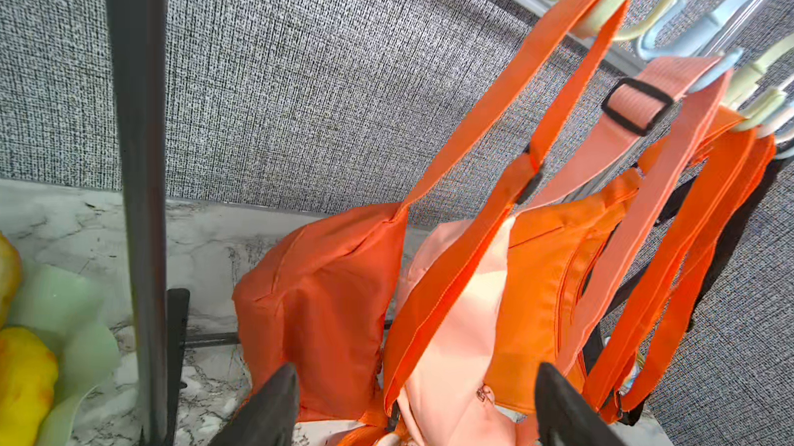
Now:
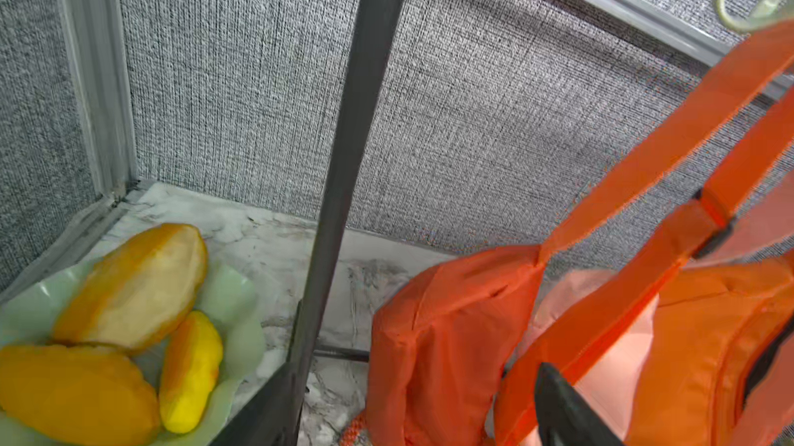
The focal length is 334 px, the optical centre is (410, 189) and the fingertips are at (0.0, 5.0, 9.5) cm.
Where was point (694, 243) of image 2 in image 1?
[517, 191]
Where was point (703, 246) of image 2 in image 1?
[522, 193]
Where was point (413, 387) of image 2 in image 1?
[293, 353]
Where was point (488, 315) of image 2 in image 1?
[352, 271]
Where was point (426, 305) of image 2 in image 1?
[285, 268]
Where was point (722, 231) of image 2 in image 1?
[535, 179]
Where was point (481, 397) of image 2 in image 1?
[364, 351]
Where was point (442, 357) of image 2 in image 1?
[318, 319]
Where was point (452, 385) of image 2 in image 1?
[333, 344]
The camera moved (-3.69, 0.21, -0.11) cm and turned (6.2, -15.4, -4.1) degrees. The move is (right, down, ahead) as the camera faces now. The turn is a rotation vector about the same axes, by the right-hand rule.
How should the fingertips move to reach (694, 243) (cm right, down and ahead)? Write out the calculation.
In image 1: (517, 191)
Lens distortion: small
Without the rotation = (517, 191) rotated by (-6.2, 15.4, 4.1) degrees = (628, 243)
Disparity in x = 628 - 694 = -66 px
Pixels from centre = 628 - 410 = 218 px
Depth = (focal length * move right - pixels from centre * move ahead) / disparity = (334 * (-3.69) - 218 * (-0.11)) / (-66) = (-1232.46 - (-23.98)) / (-66) = -1208.48 / (-66) = 18.3 cm
Right of the camera: about 15.5 cm
Down from the camera: about 2.8 cm
From the fingertips = (right, down, depth) - fingertips = (15.5, 2.8, 18.3) - (0.0, 5.0, 9.5) = (15.5, -2.2, 8.8) cm
Between the fingers? no
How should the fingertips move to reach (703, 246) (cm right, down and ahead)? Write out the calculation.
In image 1: (522, 193)
Lens distortion: small
Without the rotation = (522, 193) rotated by (-6.2, 15.4, 4.1) degrees = (634, 246)
Disparity in x = 634 - 703 = -69 px
Pixels from centre = 634 - 410 = 224 px
Depth = (focal length * move right - pixels from centre * move ahead) / disparity = (334 * (-3.69) - 224 * (-0.11)) / (-69) = (-1232.46 - (-24.64)) / (-69) = -1207.82 / (-69) = 17.5 cm
Right of the camera: about 15.3 cm
Down from the camera: about 2.8 cm
From the fingertips = (right, down, depth) - fingertips = (15.3, 2.8, 17.5) - (0.0, 5.0, 9.5) = (15.3, -2.2, 8.0) cm
Between the fingers? no
